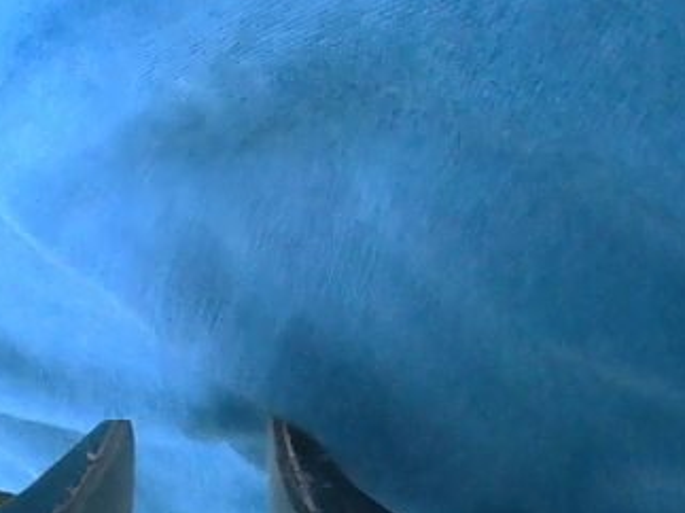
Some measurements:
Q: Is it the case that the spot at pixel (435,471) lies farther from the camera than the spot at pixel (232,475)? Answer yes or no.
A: no
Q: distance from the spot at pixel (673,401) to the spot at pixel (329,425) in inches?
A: 1.9
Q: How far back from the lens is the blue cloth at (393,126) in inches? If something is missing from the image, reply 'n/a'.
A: 3.7
